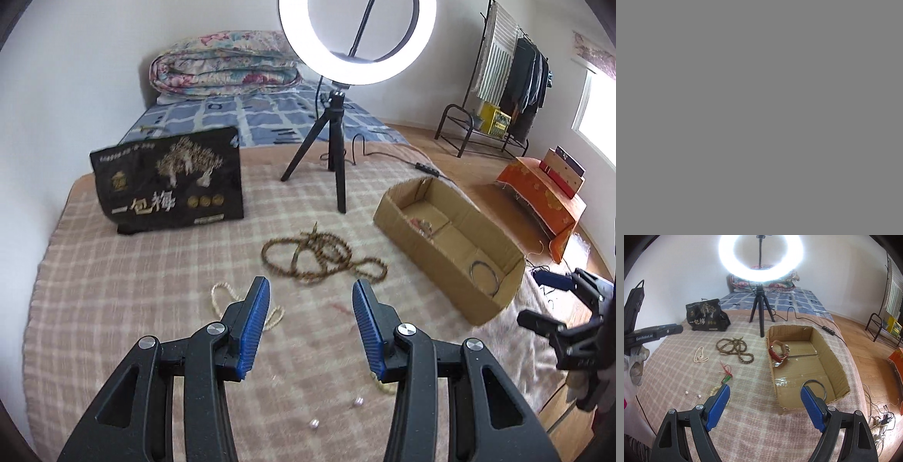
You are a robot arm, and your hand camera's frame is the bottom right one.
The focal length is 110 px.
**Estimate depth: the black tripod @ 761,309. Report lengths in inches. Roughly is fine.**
Depth: 15 in.

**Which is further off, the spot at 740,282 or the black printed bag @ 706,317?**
The spot at 740,282 is the farther one.

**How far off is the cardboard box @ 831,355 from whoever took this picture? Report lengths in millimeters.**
Maybe 254 mm.

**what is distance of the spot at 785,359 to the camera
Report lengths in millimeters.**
Around 315 mm.

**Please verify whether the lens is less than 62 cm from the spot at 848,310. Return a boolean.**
False

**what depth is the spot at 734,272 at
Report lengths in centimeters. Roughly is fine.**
The depth is 27 cm.

